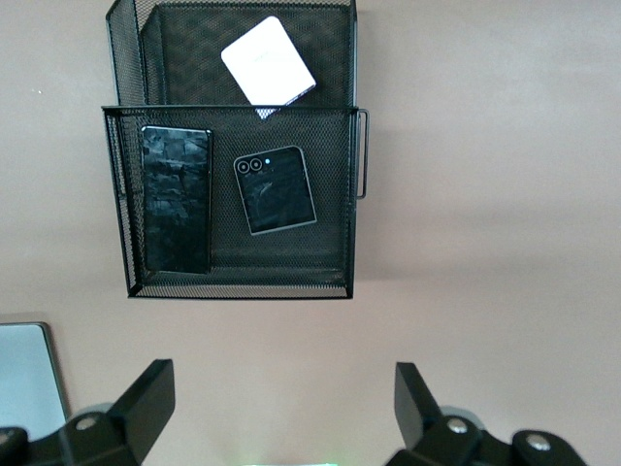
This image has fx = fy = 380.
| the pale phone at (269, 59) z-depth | 481 mm |
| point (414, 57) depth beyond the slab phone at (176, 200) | 90 mm |
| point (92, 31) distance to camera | 478 mm |
